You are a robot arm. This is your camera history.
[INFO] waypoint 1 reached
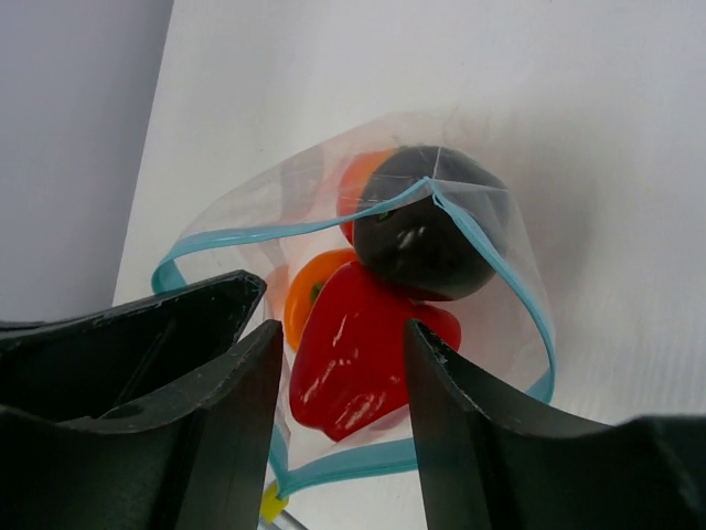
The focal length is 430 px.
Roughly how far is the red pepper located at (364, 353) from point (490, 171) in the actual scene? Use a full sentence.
The straight-line distance between the red pepper located at (364, 353) and point (490, 171) is 15.3 centimetres.
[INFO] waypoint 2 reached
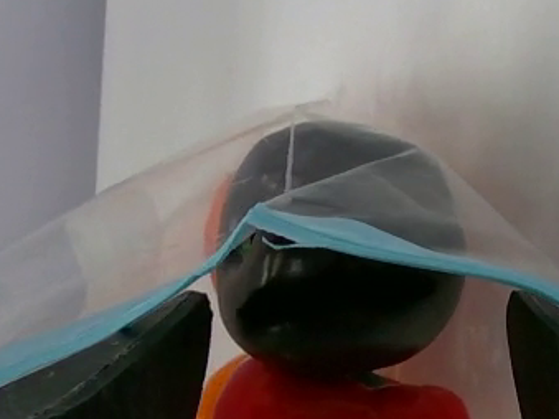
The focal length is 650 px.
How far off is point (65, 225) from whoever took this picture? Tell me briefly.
The camera's distance to point (65, 225) comes out to 67.4 centimetres.
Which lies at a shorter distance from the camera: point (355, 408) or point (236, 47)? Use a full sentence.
For point (355, 408) versus point (236, 47), closer to the camera is point (355, 408).
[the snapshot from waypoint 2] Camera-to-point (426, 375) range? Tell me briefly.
Point (426, 375) appears at a camera distance of 23.9 centimetres.
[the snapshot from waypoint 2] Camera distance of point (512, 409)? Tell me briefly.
The camera's distance to point (512, 409) comes out to 20.6 centimetres.
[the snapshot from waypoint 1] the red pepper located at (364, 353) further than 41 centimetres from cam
No
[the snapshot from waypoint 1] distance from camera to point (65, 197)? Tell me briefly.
Point (65, 197) appears at a camera distance of 59.7 centimetres.
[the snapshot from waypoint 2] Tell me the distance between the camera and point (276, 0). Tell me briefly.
The distance from the camera to point (276, 0) is 35.3 centimetres.
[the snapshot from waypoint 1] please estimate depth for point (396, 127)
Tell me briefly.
Along the camera's viewing axis, point (396, 127) is 32.5 centimetres out.
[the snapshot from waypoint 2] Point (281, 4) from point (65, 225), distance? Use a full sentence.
Taking depth into account, point (281, 4) and point (65, 225) are 40.8 centimetres apart.
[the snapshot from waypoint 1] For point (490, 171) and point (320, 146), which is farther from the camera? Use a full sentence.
Ranking point (490, 171) and point (320, 146) by depth, the farther comes out as point (320, 146).
